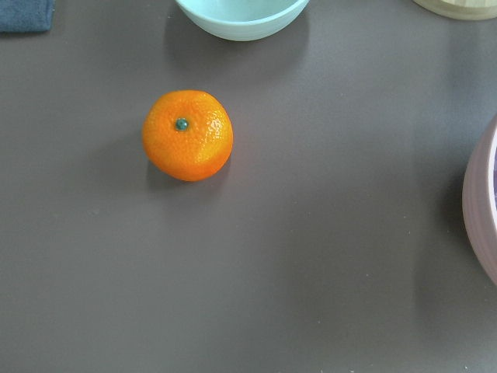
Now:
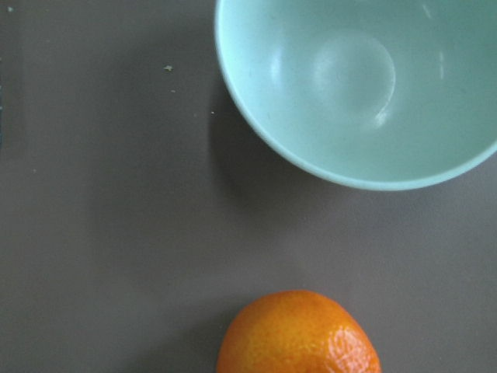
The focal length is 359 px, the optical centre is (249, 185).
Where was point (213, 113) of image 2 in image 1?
[169, 17]
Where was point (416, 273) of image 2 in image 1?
[276, 108]
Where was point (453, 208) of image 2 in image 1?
[303, 74]
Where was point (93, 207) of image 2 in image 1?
[95, 62]
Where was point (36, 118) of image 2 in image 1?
[71, 15]
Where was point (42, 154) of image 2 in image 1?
[71, 33]
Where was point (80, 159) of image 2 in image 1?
[92, 37]
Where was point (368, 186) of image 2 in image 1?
[224, 22]
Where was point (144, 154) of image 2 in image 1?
[127, 36]
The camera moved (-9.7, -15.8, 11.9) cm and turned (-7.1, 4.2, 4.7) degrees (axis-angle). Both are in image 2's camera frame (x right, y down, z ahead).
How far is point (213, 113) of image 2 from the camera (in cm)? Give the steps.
Same point in image 1: (169, 17)
Lens distortion: small
With the camera's turn undone = (169, 17) rotated by (7.1, -4.2, -4.7) degrees = (117, -36)
Shift in y = -36 - 113 = -149 px
Pixels from centre = -36 - 185 = -221 px
Depth = (focal length * move down - pixels from centre * move ahead) / shift = (359 * (-15.8) - (-221) * 11.9) / (-149) = (-5672.2 - (-2629.9)) / (-149) = -3042.3 / (-149) = 20.4 cm
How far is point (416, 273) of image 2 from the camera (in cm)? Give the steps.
Same point in image 1: (276, 108)
Lens distortion: small
With the camera's turn undone = (276, 108) rotated by (7.1, -4.2, -4.7) degrees = (242, 59)
Shift in y = 59 - 273 = -214 px
Pixels from centre = 59 - 185 = -126 px
Depth = (focal length * move down - pixels from centre * move ahead) / shift = (359 * (-15.8) - (-126) * 11.9) / (-214) = (-5672.2 - (-1499.4)) / (-214) = -4172.8 / (-214) = 19.5 cm
